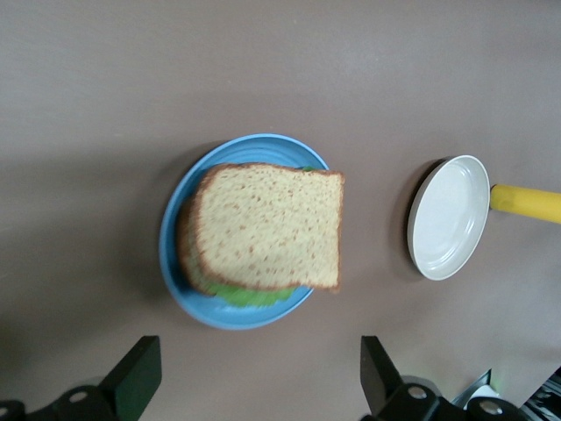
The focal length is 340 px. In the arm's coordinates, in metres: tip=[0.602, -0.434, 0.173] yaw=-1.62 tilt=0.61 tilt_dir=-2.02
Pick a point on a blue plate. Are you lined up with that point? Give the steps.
Blue plate: at (173, 254)
Going straight down, the gripper lands at: (169, 239)
Gap right in the picture ≈ 0.002 m
Gap up in the picture ≈ -0.017 m
Picture right, in the arm's axes = (cos(yaw), sin(yaw)) = (cos(-1.62), sin(-1.62)) = (-0.049, -0.999)
Picture up, in the arm's axes = (-sin(yaw), cos(yaw)) = (0.999, -0.049)
Move = gap right × picture right + gap up × picture up = 0.002 × (-0.049, -0.999) + (-0.017) × (0.999, -0.049) = (-0.017, -0.001) m
Goal = tip + move = (0.602, -0.434) + (-0.017, -0.001) = (0.585, -0.435) m
Length of the move = √((-0.017)² + (-0.001)²) = 0.017 m
Lined up (within 0.02 m)? 0.017 < 0.02, so yes
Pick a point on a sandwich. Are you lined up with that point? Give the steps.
Sandwich: at (267, 228)
Going straight down, the gripper lands at: (169, 239)
Gap right in the picture ≈ 0.064 m
Gap up in the picture ≈ 0.014 m
Picture right, in the arm's axes = (cos(yaw), sin(yaw)) = (cos(-1.62), sin(-1.62)) = (-0.049, -0.999)
Picture up, in the arm's axes = (-sin(yaw), cos(yaw)) = (0.999, -0.049)
Move = gap right × picture right + gap up × picture up = 0.064 × (-0.049, -0.999) + 0.014 × (0.999, -0.049) = (0.011, -0.065) m
Goal = tip + move = (0.602, -0.434) + (0.011, -0.065) = (0.613, -0.499) m
Length of the move = √(0.011² + (-0.065)²) = 0.066 m
Lined up (within 0.02 m)? 0.066 ≥ 0.02, so no
